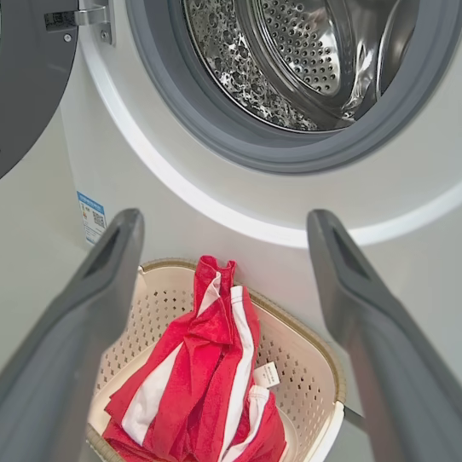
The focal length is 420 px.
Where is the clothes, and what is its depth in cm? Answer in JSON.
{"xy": [202, 389], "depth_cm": 43.2}
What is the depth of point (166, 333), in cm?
48.8
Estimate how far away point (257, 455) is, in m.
0.424
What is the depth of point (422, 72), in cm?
30.4
